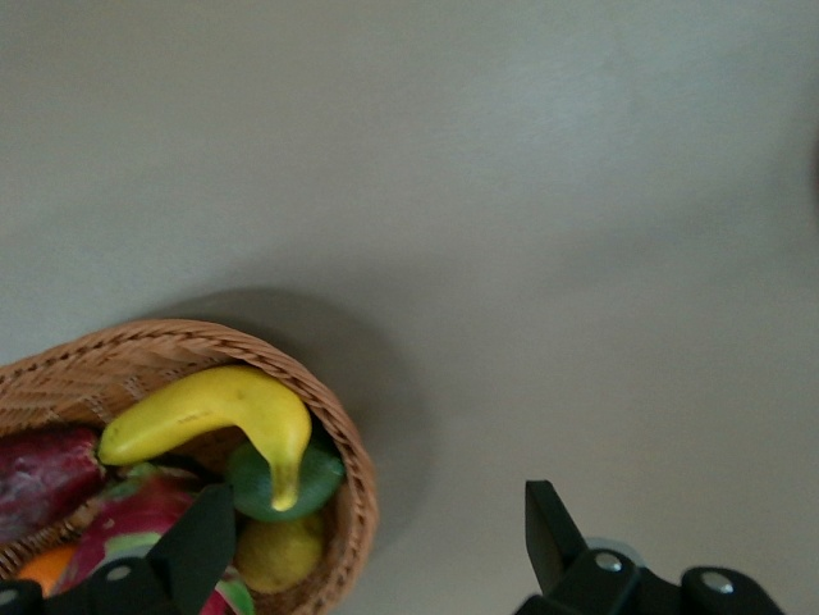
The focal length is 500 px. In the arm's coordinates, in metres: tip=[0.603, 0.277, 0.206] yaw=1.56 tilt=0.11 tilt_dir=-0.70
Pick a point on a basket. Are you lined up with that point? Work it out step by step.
Basket: at (83, 381)
Going straight down, the gripper lands at: (414, 336)
Offset right in the image ≈ -0.214 m
Offset up in the image ≈ -0.015 m
Image right, in the arm's axes = (cos(yaw), sin(yaw)) = (cos(1.56), sin(1.56)) = (0.011, 1.000)
Image up, in the arm's axes = (-sin(yaw), cos(yaw)) = (-1.000, 0.011)
Move = offset right · image right + offset up · image up = -0.214 · (0.011, 1.000) + (-0.015) · (-1.000, 0.011) = (0.013, -0.214) m
New position = tip + move = (0.603, 0.277) + (0.013, -0.214) = (0.616, 0.063) m
Length of the move = √(0.013² + (-0.214)²) = 0.214 m
Lined up (within 0.02 m)? 0.214 ≥ 0.02, so no
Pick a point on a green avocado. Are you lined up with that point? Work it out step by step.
Green avocado: at (323, 467)
Going straight down, the gripper lands at: (414, 336)
Offset right in the image ≈ -0.053 m
Offset up in the image ≈ -0.064 m
Image right, in the arm's axes = (cos(yaw), sin(yaw)) = (cos(1.56), sin(1.56)) = (0.011, 1.000)
Image up, in the arm's axes = (-sin(yaw), cos(yaw)) = (-1.000, 0.011)
Move = offset right · image right + offset up · image up = -0.053 · (0.011, 1.000) + (-0.064) · (-1.000, 0.011) = (0.063, -0.054) m
New position = tip + move = (0.603, 0.277) + (0.063, -0.054) = (0.666, 0.223) m
Length of the move = √(0.063² + (-0.054)²) = 0.083 m
Lined up (within 0.02 m)? 0.083 ≥ 0.02, so no
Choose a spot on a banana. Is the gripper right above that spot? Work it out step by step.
Banana: at (225, 396)
Going straight down, the gripper lands at: (414, 336)
Offset right in the image ≈ -0.108 m
Offset up in the image ≈ -0.016 m
Image right, in the arm's axes = (cos(yaw), sin(yaw)) = (cos(1.56), sin(1.56)) = (0.011, 1.000)
Image up, in the arm's axes = (-sin(yaw), cos(yaw)) = (-1.000, 0.011)
Move = offset right · image right + offset up · image up = -0.108 · (0.011, 1.000) + (-0.016) · (-1.000, 0.011) = (0.015, -0.108) m
New position = tip + move = (0.603, 0.277) + (0.015, -0.108) = (0.618, 0.169) m
Length of the move = √(0.015² + (-0.108)²) = 0.109 m
Lined up (within 0.02 m)? 0.109 ≥ 0.02, so no
